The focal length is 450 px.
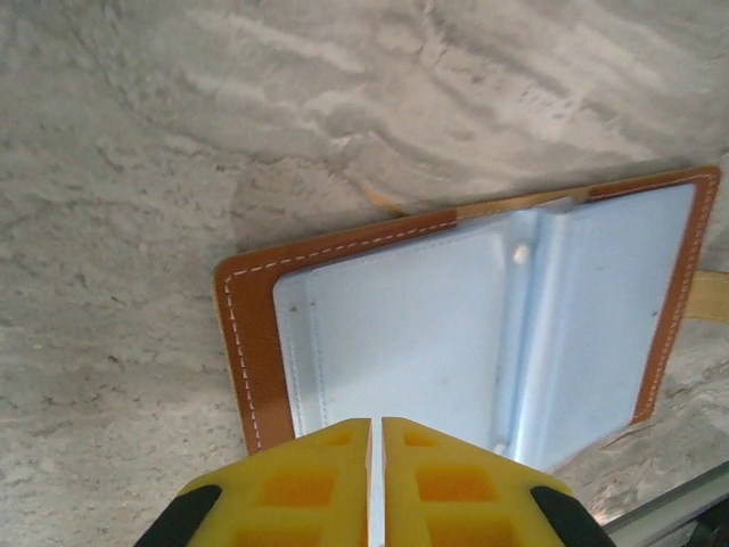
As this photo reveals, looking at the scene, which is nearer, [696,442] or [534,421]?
[534,421]

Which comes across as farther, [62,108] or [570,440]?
[570,440]

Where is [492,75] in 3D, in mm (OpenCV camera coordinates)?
(28, -45, 101)

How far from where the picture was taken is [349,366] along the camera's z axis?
0.338ft

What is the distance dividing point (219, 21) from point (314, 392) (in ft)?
0.248

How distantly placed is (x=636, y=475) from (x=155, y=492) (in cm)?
22.8

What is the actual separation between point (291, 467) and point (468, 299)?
61mm

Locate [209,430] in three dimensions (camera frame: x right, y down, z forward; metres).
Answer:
(-0.038, 0.037, 0.105)

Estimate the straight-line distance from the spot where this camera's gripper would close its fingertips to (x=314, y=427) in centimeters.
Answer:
1.9

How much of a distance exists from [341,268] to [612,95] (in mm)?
88

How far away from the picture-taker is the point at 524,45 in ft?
0.332

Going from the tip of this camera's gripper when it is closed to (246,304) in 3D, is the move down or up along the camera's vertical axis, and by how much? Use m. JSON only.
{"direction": "up", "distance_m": 0.029}

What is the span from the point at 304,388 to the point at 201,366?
0.91 inches

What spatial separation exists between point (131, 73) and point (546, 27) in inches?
3.47

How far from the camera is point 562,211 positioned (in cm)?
11.5

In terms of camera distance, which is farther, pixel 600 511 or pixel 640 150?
pixel 600 511

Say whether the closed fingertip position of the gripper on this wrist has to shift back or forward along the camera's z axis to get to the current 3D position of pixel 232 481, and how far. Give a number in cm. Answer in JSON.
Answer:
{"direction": "back", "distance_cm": 2.8}

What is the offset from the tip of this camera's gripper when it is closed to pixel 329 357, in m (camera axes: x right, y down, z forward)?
(-0.010, -0.016, 0.007)

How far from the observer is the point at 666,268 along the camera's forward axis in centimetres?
14.7

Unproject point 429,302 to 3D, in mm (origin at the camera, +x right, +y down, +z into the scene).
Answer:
(14, 7, 107)

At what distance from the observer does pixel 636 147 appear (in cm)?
13.1

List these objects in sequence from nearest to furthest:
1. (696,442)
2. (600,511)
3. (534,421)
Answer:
(534,421), (600,511), (696,442)

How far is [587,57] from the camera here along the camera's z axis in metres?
0.110

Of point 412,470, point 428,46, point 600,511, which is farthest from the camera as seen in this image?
point 600,511

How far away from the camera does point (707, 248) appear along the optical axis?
0.170 metres

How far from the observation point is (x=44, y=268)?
77 millimetres

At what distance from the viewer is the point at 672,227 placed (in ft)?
0.457
